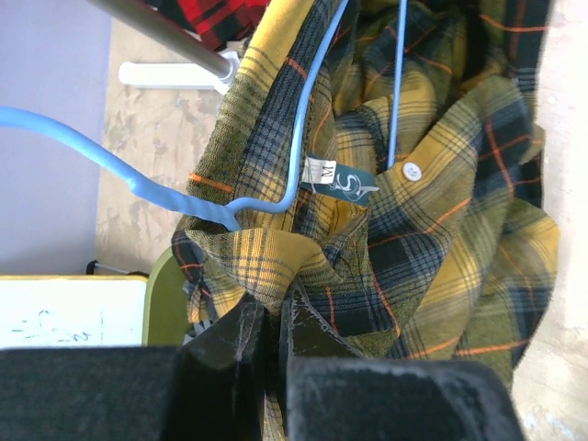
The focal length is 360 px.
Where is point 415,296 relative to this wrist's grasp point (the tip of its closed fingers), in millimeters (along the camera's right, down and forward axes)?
(70, 14, 40)

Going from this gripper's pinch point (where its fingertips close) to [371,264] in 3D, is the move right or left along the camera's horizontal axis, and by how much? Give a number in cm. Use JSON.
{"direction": "right", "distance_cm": 4.7}

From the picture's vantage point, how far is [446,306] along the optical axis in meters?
0.21

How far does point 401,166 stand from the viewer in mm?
212

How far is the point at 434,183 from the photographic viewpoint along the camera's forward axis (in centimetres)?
21.1

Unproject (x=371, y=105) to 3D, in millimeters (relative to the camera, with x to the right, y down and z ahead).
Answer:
(46, -74, 224)

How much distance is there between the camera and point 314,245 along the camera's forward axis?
5.18 inches

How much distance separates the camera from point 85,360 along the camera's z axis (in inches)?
1.30

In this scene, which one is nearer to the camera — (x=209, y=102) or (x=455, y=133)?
(x=455, y=133)

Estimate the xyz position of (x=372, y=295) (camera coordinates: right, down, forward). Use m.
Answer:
(0.037, 0.036, 0.180)

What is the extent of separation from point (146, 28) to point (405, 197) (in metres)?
0.27

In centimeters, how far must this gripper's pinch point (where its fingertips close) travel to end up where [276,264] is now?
3.9

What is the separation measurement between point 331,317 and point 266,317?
6.9 centimetres

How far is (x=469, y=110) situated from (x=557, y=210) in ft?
0.76

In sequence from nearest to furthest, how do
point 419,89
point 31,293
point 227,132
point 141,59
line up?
point 227,132 < point 419,89 < point 31,293 < point 141,59

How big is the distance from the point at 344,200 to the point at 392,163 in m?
0.05

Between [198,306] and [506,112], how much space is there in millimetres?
282

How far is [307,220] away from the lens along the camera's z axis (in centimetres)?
16.9

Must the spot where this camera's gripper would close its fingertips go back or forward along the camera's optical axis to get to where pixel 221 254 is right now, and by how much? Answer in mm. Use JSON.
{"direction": "back", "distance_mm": 37}

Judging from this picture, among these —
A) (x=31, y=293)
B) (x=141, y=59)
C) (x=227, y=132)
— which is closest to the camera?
(x=227, y=132)

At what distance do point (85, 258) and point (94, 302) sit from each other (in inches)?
4.87

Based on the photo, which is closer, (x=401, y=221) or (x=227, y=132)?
(x=227, y=132)

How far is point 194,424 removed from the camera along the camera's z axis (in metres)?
0.04

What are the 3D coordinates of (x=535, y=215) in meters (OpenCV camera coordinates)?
(0.192, -0.007, 0.288)

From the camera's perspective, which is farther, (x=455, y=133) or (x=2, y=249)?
(x=2, y=249)

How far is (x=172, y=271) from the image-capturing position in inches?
13.48

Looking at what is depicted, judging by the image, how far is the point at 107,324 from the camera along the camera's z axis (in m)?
0.49
